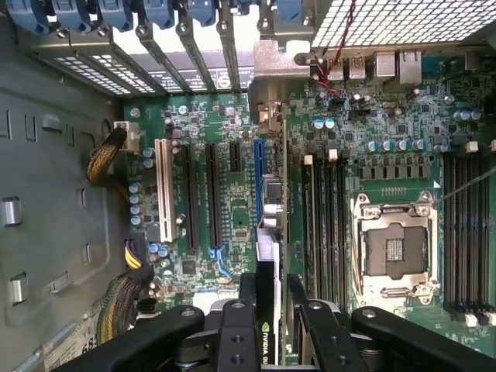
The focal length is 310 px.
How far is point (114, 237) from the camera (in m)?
0.25
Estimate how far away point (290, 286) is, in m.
0.14
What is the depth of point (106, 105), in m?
0.24
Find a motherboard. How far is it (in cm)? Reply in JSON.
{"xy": [364, 159], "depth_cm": 26.1}
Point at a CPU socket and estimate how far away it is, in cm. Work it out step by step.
Pixel: (395, 267)
Edge pixels: (352, 252), (436, 252)
Apparent size = 436 - 352 = 84 px
True size ≈ 7.6 cm
Distance = focal length × true size / apparent size = 310 × 7.6 / 84 = 28.0 cm
